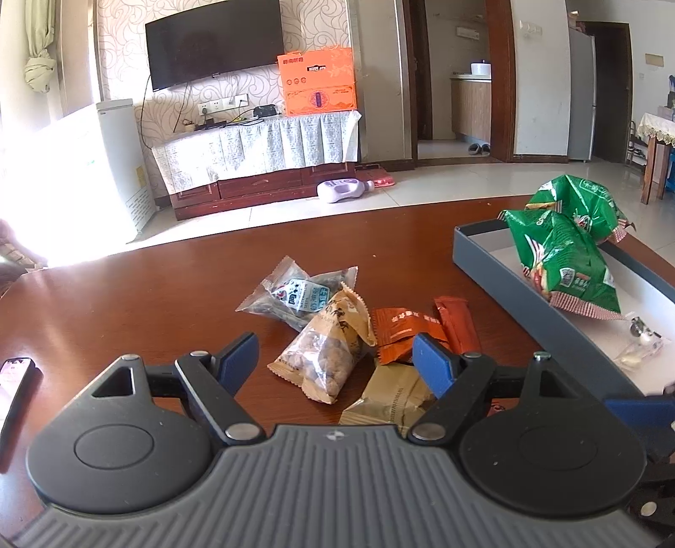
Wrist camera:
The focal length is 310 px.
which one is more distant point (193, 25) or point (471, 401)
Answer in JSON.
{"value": "point (193, 25)"}
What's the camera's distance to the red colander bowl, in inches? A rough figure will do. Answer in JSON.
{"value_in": null}
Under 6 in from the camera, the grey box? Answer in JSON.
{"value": false}
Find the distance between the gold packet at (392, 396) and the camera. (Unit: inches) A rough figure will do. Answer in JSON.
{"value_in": 7}
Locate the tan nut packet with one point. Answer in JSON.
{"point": [325, 354]}
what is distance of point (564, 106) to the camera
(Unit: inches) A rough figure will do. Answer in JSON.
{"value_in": 84}
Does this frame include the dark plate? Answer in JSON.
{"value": false}
